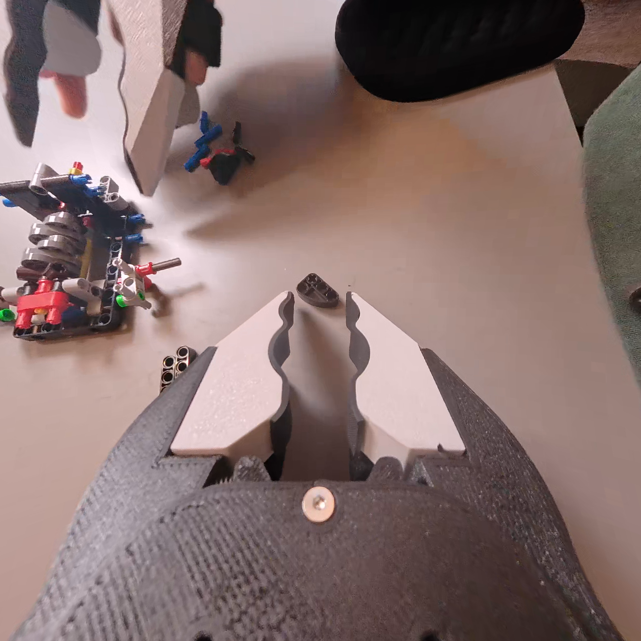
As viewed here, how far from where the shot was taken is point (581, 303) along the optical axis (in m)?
0.152

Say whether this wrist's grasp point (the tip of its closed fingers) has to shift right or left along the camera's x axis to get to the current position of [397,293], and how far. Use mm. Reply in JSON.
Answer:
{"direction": "right", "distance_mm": 46}

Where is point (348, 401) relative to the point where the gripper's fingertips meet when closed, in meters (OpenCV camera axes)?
(0.015, 0.057, -0.010)

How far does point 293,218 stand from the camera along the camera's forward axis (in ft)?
0.589

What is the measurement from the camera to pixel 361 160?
19.1cm

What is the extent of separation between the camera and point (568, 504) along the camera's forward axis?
0.123 metres

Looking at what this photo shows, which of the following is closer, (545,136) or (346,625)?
(346,625)

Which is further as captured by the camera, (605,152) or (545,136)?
(545,136)

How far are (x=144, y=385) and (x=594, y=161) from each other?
30.0 centimetres

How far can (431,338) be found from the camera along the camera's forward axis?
151 millimetres

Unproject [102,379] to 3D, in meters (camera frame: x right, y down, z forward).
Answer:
(-0.123, 0.033, 0.152)

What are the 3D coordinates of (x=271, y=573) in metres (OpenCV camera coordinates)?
(-0.008, 0.040, 0.042)

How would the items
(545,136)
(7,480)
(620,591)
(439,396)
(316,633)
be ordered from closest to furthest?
(316,633) < (439,396) < (620,591) < (7,480) < (545,136)

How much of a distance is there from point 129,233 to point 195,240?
0.043 meters

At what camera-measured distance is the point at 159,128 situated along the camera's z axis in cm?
14.3

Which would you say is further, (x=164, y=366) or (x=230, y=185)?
(x=230, y=185)

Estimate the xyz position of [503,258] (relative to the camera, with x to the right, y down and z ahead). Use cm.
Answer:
(11.1, -3.8, 16.3)

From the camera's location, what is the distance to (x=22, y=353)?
0.158 m

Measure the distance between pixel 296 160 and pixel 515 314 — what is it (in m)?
0.175

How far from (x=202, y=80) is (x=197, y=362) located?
0.549 feet

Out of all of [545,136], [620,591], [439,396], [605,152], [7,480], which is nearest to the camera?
[439,396]

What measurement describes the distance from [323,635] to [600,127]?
0.271 meters

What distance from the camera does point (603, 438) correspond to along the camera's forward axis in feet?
0.430

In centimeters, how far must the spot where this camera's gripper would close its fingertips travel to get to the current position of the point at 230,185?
11.0

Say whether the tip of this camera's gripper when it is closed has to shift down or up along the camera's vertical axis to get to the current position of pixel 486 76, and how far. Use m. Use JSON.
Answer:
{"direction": "up", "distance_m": 0.170}

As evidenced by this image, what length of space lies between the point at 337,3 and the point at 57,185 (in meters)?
0.288

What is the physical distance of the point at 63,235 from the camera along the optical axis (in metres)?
0.152
